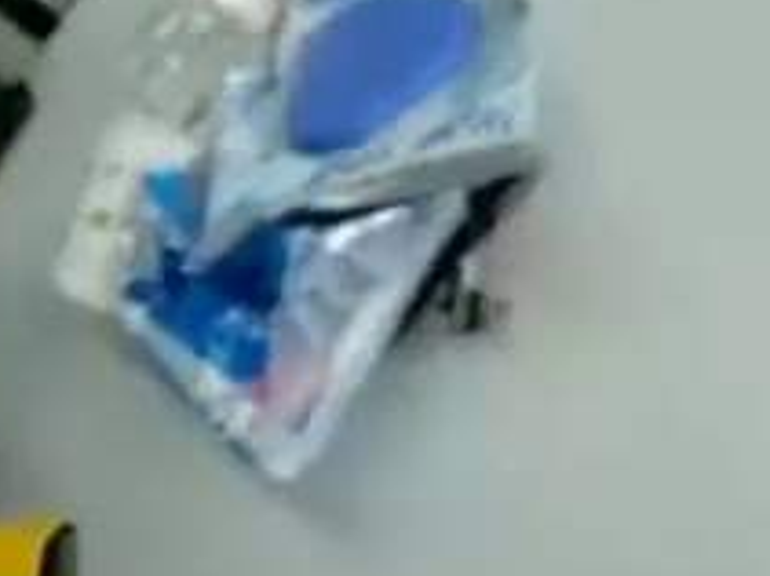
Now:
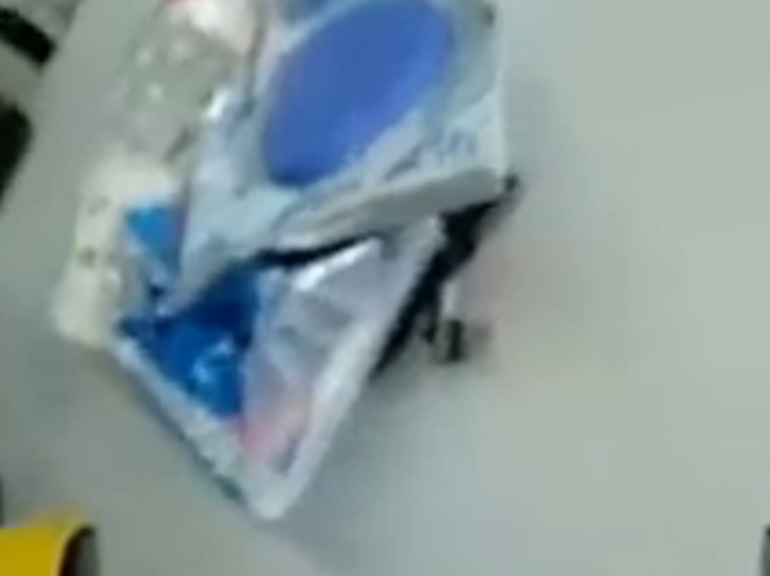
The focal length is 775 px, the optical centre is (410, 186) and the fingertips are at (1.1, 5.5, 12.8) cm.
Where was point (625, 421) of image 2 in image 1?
[642, 401]
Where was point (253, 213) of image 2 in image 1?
[281, 176]
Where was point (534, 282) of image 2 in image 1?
[552, 265]
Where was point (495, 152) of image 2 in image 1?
[527, 130]
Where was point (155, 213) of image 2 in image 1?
[173, 177]
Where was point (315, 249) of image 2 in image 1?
[347, 210]
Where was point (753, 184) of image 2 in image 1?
out of view
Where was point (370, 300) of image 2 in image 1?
[396, 265]
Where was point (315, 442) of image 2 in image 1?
[331, 406]
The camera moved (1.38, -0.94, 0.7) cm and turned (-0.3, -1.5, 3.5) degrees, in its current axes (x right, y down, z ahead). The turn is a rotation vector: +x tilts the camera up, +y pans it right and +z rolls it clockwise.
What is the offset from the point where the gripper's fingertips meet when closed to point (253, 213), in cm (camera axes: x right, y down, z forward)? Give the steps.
Same point in image 1: (281, 176)
Lens distortion: small
Corrected for the turn = (281, 176) rotated by (0.3, 1.5, -3.5) degrees = (301, 179)
Shift in x = 301 - 253 = 48 px
Pixels from centre = 301 - 410 = -109 px
Depth = (focal length * move right - pixels from centre * move ahead) / shift = (775 * 1.38 - (-109) * 0.7) / 48 = (1069.5 - (-76.3)) / 48 = 1145.8 / 48 = 23.9 cm
Right of the camera = (x - centre x) * depth / focal length = (253 - 410) * 23.9 / 775 = -4.8 cm
Down from the camera = (y - centre y) * depth / focal length = (213 - 186) * 23.9 / 775 = 0.8 cm
Offset = (right, down, depth) - fingertips = (-4.8, 0.8, 23.9) - (1.1, 5.5, 12.8) = (-5.9, -4.7, 11.1) cm
Would the fingertips close on that exact spot? no
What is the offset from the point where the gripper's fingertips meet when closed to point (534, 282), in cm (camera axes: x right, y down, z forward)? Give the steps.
Same point in image 1: (552, 265)
Lens distortion: small
Corrected for the turn = (552, 265) rotated by (0.3, 1.5, -3.5) degrees = (577, 252)
Shift in x = 577 - 534 = 43 px
Pixels from centre = 577 - 410 = 167 px
Depth = (focal length * move right - pixels from centre * move ahead) / shift = (775 * 1.38 - 167 * 0.7) / 43 = (1069.5 - 116.9) / 43 = 952.6 / 43 = 22.2 cm
Right of the camera = (x - centre x) * depth / focal length = (534 - 410) * 22.2 / 775 = 3.6 cm
Down from the camera = (y - centre y) * depth / focal length = (282 - 186) * 22.2 / 775 = 2.7 cm
Offset = (right, down, depth) - fingertips = (3.6, 2.7, 22.2) - (1.1, 5.5, 12.8) = (2.5, -2.8, 9.4) cm
Would the fingertips close on that exact spot? no
